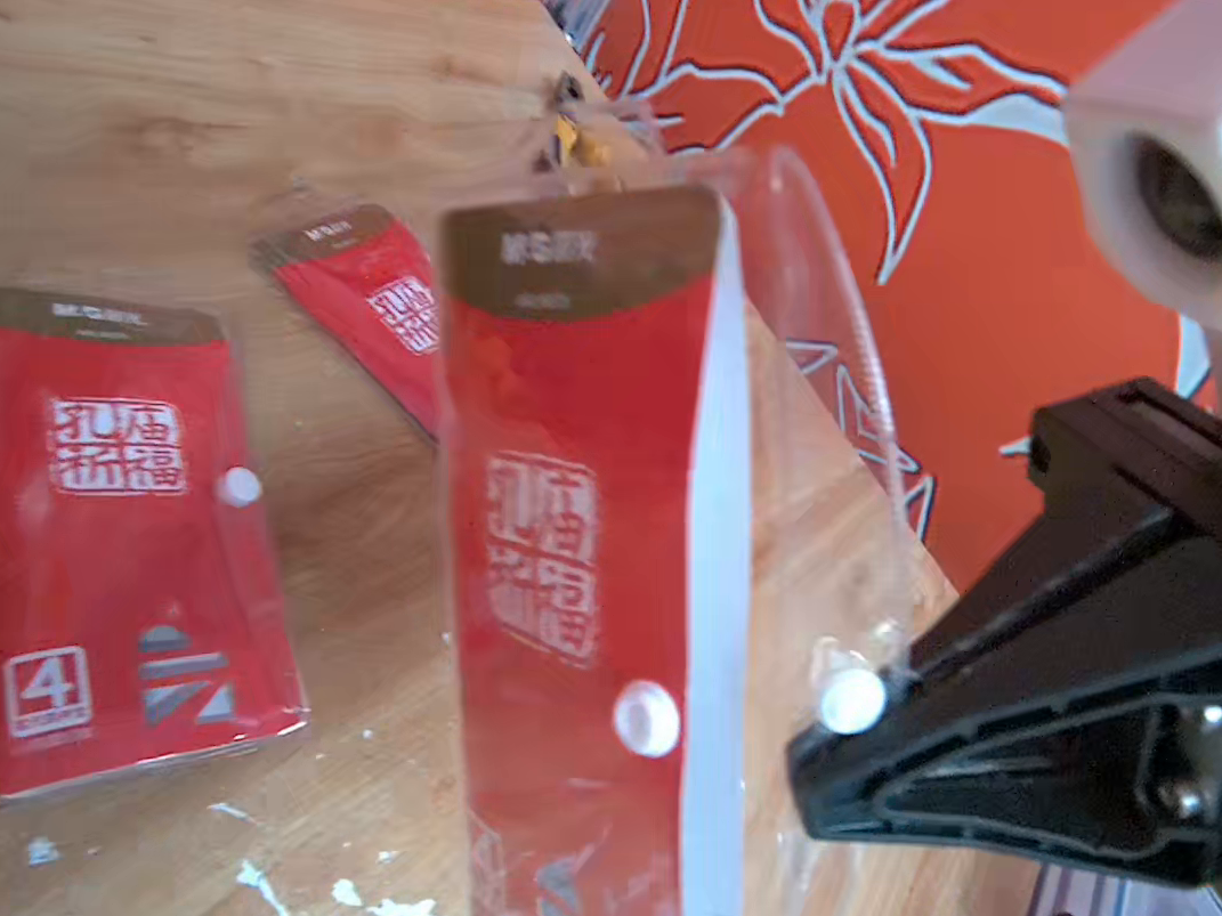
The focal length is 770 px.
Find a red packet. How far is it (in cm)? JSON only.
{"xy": [134, 661], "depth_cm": 23.1}
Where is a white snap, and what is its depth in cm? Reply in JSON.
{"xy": [644, 713], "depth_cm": 13.0}
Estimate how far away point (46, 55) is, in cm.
32.2
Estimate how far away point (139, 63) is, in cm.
35.1
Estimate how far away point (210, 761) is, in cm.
24.0
